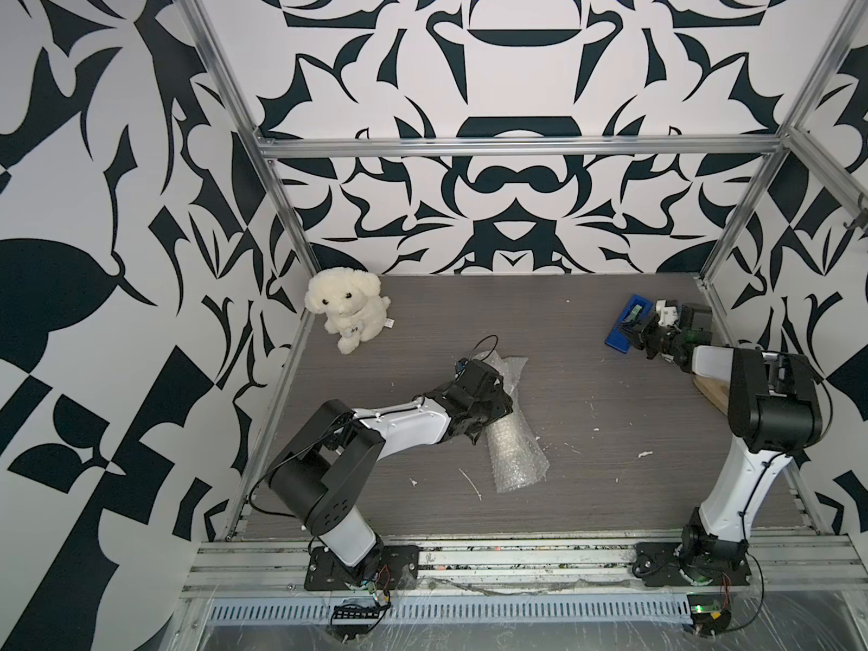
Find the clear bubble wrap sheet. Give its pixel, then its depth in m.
(518, 461), 0.829 m
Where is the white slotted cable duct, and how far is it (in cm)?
(617, 608), 72.2 cm
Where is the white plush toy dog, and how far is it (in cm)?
(351, 302), 94.6 cm
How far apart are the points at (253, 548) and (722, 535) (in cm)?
83.4
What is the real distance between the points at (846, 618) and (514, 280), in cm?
100.3
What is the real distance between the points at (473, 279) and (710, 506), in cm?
84.2
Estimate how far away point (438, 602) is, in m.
0.72
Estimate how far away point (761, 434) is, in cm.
54.0
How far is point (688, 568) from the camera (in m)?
0.72
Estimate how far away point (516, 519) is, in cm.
81.1
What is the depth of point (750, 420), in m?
0.54
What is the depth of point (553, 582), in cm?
74.6
